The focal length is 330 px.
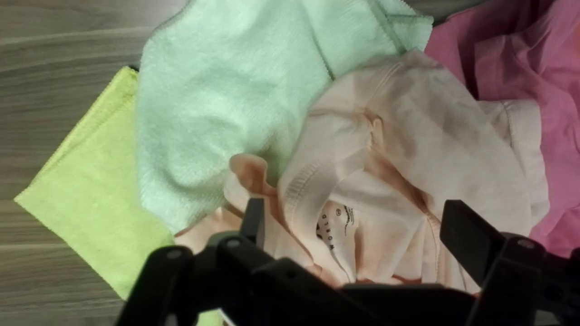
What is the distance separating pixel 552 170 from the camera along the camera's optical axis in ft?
0.771

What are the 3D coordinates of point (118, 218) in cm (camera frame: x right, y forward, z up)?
(-14.7, 28.3, -4.5)

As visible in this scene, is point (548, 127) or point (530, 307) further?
point (548, 127)

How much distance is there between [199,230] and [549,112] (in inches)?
9.74

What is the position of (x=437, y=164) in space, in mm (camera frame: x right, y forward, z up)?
(92, 209, 0)

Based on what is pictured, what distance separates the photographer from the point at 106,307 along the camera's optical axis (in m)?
0.319

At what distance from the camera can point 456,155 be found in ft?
0.674

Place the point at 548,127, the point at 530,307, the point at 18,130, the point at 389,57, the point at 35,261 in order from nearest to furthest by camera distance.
the point at 530,307 → the point at 389,57 → the point at 548,127 → the point at 18,130 → the point at 35,261

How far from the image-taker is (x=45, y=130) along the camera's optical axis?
10.75 inches

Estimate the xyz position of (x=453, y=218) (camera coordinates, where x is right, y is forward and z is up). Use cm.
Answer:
(7.3, 14.9, -2.4)

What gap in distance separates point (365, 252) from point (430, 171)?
0.238ft

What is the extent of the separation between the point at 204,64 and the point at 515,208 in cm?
23.3

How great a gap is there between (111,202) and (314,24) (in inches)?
8.52

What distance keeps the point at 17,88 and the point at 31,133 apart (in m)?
0.036

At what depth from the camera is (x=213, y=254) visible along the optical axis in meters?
0.116

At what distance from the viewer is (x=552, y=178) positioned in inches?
9.31

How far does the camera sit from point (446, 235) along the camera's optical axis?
0.513ft

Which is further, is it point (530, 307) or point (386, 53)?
point (386, 53)

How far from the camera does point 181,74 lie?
0.242 m

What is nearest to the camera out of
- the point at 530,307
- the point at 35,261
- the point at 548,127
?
the point at 530,307

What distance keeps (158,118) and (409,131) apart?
16.6cm

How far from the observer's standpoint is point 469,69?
0.238 metres

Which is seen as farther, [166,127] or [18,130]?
[18,130]
